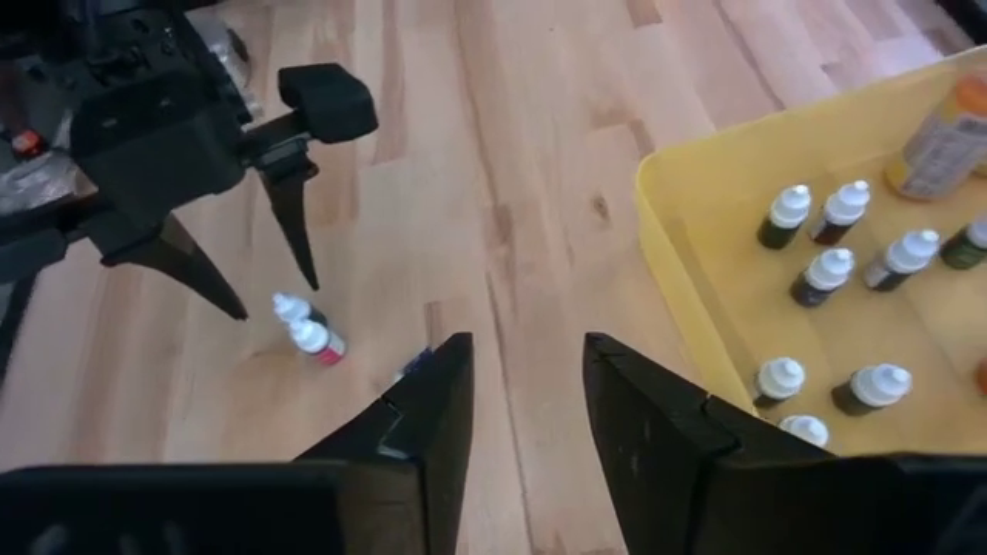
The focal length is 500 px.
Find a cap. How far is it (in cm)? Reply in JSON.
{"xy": [779, 383], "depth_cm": 23.3}
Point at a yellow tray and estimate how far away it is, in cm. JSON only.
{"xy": [711, 182], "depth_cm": 29.7}
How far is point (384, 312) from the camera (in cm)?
33.2
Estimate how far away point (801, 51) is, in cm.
36.9
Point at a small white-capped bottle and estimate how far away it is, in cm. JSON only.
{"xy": [844, 207], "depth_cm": 26.7}
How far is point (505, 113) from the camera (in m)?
0.393
